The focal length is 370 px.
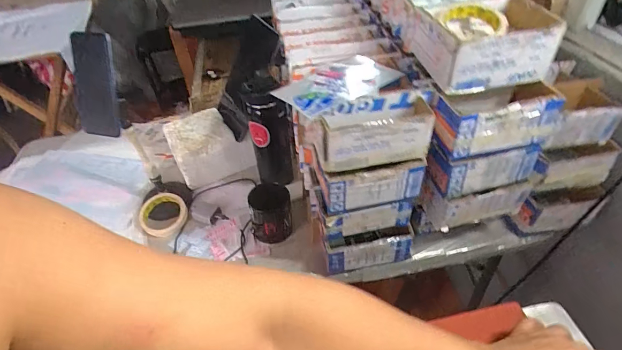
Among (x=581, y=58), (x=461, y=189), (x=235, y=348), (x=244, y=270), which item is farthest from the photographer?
(x=581, y=58)

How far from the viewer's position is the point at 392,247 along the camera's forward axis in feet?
2.12

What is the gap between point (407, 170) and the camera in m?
0.54

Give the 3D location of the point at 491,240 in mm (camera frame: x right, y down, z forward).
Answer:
(353, 128, 721)

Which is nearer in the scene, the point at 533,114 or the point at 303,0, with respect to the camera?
the point at 533,114

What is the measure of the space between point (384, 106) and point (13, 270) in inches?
17.97

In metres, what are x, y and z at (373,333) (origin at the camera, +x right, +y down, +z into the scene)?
(0.050, 0.128, 0.297)

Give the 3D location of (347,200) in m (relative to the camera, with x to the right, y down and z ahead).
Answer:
(0.056, 0.039, 0.559)

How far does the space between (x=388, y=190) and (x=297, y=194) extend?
0.34 m

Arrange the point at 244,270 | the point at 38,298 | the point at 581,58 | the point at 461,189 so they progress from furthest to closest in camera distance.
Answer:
the point at 581,58
the point at 461,189
the point at 244,270
the point at 38,298

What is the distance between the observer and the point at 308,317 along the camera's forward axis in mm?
284

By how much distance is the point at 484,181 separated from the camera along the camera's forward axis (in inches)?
22.80

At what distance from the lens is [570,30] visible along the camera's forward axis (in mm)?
731

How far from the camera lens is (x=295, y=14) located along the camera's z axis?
2.534 ft

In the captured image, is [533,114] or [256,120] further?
[256,120]

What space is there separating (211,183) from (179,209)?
113 millimetres

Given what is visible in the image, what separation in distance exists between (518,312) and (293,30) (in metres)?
0.62

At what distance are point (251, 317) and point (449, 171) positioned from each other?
399mm

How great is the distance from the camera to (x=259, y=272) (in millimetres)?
288

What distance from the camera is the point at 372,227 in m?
0.63

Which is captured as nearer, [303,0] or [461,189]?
[461,189]

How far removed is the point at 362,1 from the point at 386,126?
1.341ft

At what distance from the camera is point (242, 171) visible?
0.90 m
